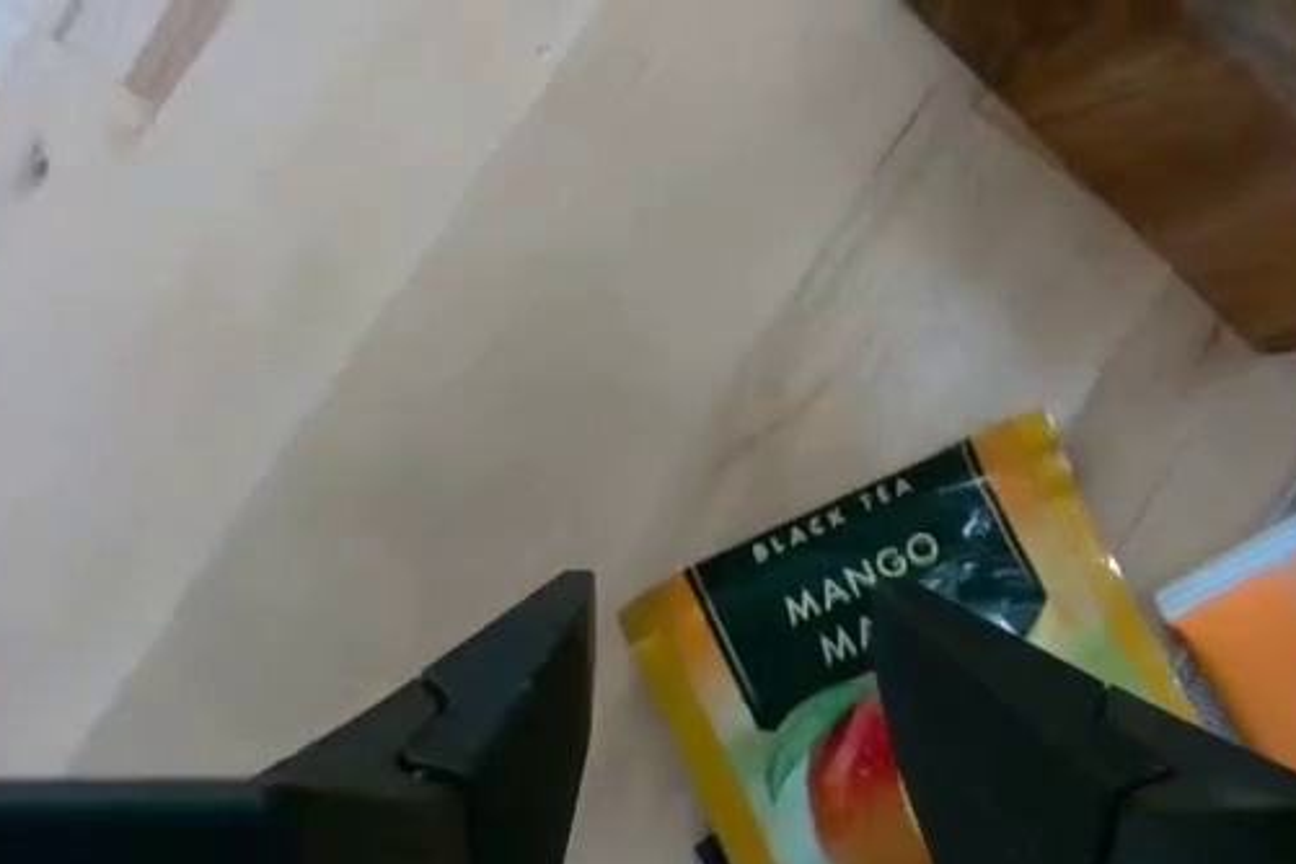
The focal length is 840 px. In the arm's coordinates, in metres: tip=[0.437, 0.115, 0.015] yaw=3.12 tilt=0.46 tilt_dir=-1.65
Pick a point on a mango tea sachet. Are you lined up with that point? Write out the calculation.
Mango tea sachet: pixel (790, 658)
Where the gripper would land: (751, 618)
Error right in the picture ≈ 0.005 m
Error up in the picture ≈ -0.005 m
Picture right, in the arm's axes = (cos(yaw), sin(yaw)) = (cos(3.12), sin(3.12)) = (-1.000, 0.022)
Picture up, in the arm's axes = (-sin(yaw), cos(yaw)) = (-0.022, -1.000)
Move = error right · picture right + error up · picture up = 0.005 · (-1.000, 0.022) + (-0.005) · (-0.022, -1.000) = (-0.005, 0.005) m
Target = tip + move = (0.437, 0.115) + (-0.005, 0.005) = (0.432, 0.120) m
Length of the move = √((-0.005)² + 0.005²) = 0.007 m
Lined up (within 0.02 m)? 0.007 < 0.02, so yes
